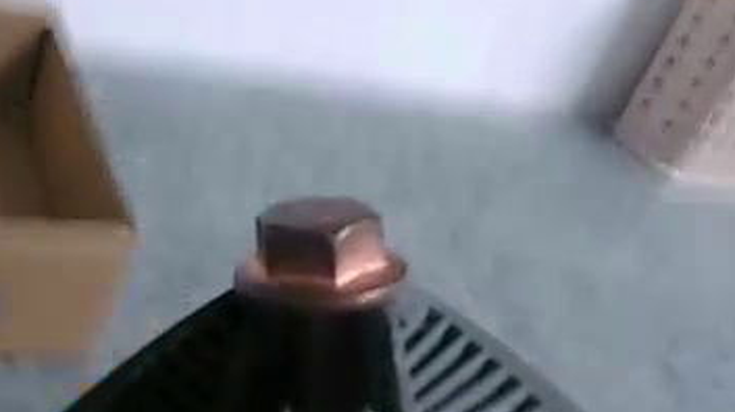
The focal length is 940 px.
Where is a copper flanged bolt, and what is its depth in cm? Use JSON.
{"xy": [325, 259], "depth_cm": 11.7}
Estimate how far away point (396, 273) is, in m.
0.119
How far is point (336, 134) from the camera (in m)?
0.489
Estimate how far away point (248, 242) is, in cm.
37.9
